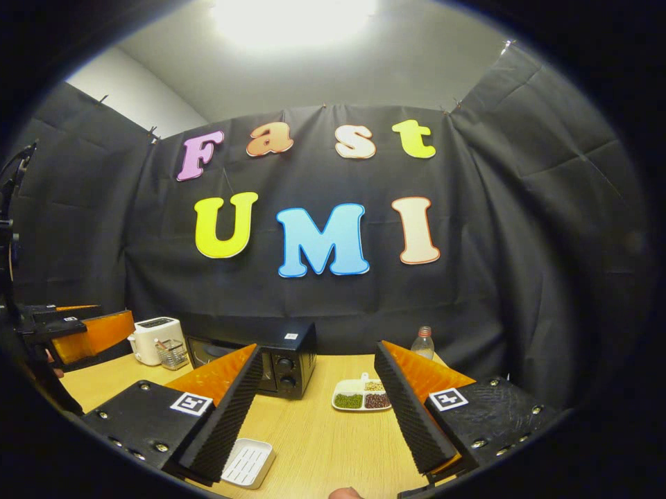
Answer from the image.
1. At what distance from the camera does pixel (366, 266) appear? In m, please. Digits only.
0.811
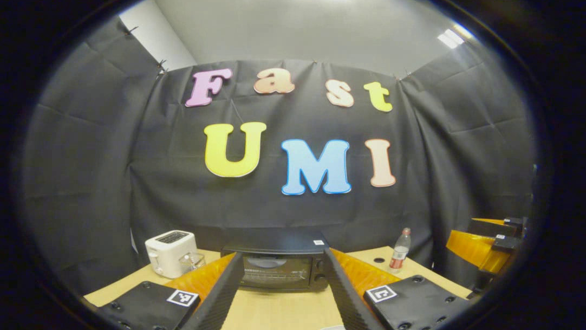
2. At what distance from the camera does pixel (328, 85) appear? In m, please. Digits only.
1.033
